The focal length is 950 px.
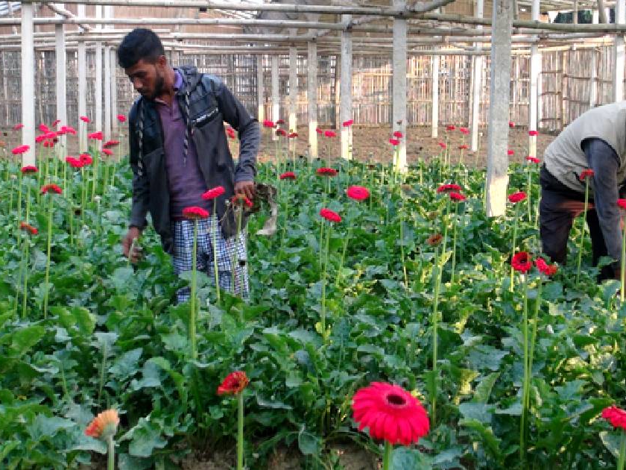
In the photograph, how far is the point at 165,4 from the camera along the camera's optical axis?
10.5 m

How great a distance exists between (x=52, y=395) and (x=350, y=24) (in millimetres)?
10225

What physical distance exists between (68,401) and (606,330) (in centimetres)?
226

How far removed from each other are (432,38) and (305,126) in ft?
32.9

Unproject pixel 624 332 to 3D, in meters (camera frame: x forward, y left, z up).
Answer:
(4.13, -1.37, -0.43)

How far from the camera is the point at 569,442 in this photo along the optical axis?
3.26 meters

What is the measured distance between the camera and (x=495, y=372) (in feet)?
12.5

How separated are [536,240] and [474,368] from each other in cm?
305

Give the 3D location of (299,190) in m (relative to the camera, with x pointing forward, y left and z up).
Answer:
(9.58, 0.14, 0.45)

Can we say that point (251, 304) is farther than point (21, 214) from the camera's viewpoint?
No

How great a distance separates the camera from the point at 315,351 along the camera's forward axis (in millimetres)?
3840

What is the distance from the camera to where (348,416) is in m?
3.83

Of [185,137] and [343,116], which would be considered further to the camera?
[343,116]

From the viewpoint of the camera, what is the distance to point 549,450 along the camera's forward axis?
10.6 feet

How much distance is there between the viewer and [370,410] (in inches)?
65.8

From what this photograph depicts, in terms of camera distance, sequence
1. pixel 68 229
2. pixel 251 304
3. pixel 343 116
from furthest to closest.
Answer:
pixel 343 116 > pixel 68 229 > pixel 251 304

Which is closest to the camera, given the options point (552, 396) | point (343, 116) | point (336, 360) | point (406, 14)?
point (552, 396)

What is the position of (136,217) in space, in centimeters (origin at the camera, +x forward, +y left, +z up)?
(482, 89, 9)

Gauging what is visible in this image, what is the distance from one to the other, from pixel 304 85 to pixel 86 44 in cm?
1063

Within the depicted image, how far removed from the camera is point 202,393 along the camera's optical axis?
3.72 metres

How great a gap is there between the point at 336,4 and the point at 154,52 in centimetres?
929

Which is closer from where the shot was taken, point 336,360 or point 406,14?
point 336,360

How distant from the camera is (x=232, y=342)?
3842mm
